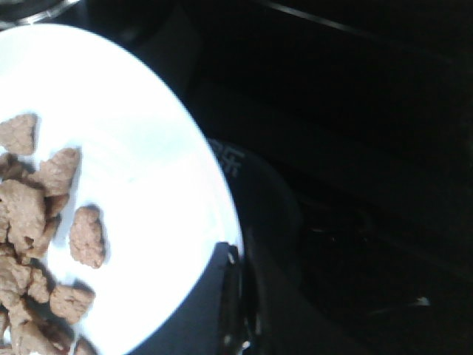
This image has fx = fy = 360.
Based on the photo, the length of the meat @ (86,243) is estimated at 2.3 cm.
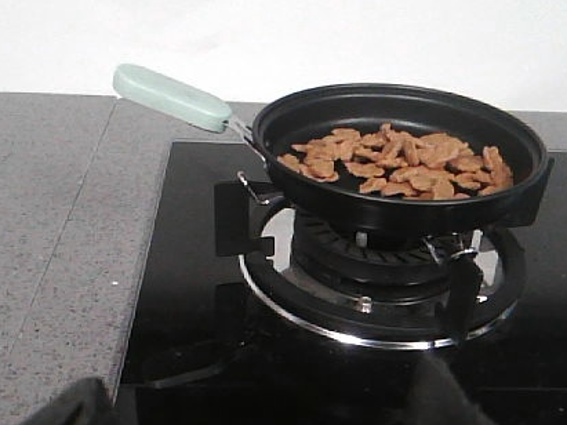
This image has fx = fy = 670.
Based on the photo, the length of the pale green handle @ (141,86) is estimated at 6.3 cm.
